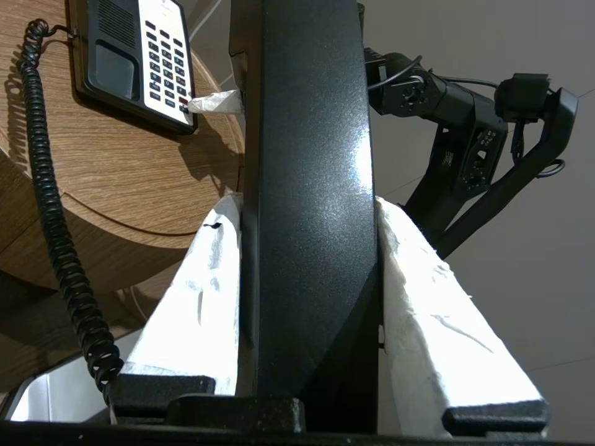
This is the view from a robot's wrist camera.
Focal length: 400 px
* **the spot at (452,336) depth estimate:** 0.073 meters.
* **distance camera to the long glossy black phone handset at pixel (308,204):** 0.101 meters.
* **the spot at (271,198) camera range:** 0.099 meters.
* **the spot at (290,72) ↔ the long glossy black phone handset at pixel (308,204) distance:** 0.038 meters.
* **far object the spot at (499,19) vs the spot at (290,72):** The spot at (499,19).
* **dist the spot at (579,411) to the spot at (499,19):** 0.849 meters.
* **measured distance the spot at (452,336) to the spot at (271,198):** 0.050 meters.
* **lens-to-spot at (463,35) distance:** 0.895 meters.
